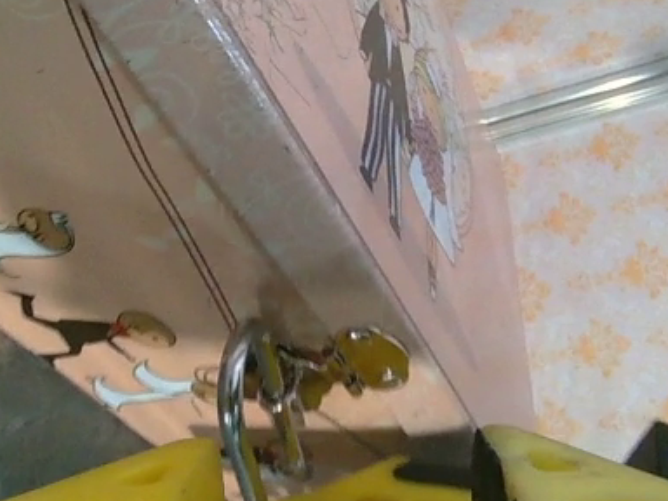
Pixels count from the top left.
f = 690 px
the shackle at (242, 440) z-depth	120 mm.
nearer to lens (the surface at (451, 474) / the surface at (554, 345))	The surface at (451, 474).
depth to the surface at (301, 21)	112 mm.
